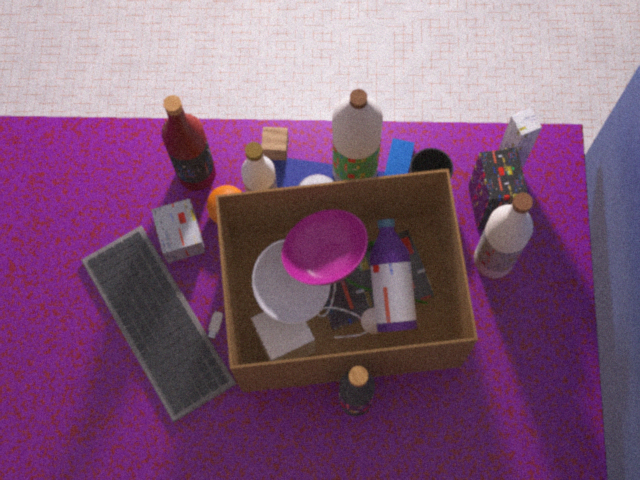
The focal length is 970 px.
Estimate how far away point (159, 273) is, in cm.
181.9
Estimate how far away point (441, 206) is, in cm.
175.6
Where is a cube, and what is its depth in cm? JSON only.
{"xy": [275, 143], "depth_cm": 186.4}
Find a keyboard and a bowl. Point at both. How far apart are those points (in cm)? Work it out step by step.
Keyboard: at (158, 324), depth: about 178.8 cm
Bowl: at (324, 247), depth: about 168.5 cm
Gap across the image: about 33.7 cm
Depth gap = 178.8 - 168.5 = 10.3 cm
Total distance = sqrt(gap across the image^2 + depth gap^2) = sqrt(33.7^2 + 10.3^2) = 35.2 cm
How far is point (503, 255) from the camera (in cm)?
169.3
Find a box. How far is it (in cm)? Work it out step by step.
Location: (521, 133)
Edge pixels: (506, 129), (534, 142)
Size in pixels = sqrt((534 - 506)^2 + (142 - 129)^2) = 31 px
Actual size: about 5.5 cm
Distance from the camera = focal length * actual size / size in pixels = 970 * 5.5 / 31 = 172.1 cm
